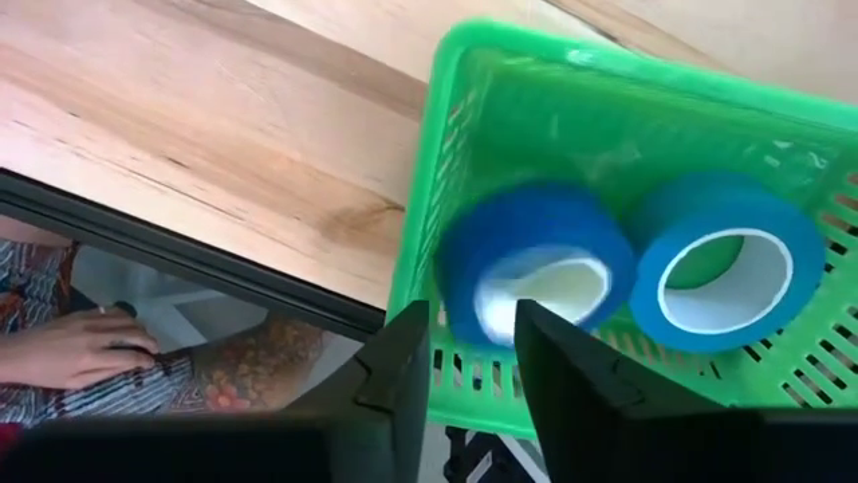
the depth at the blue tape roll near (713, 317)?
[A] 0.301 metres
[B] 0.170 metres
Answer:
B
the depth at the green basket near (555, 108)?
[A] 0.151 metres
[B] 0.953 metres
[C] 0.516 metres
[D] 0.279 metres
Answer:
A
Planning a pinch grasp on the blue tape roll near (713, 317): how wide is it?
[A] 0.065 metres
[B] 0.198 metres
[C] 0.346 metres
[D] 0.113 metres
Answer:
A
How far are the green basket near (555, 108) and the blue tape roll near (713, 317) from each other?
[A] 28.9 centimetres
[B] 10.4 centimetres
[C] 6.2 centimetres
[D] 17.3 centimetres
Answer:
B
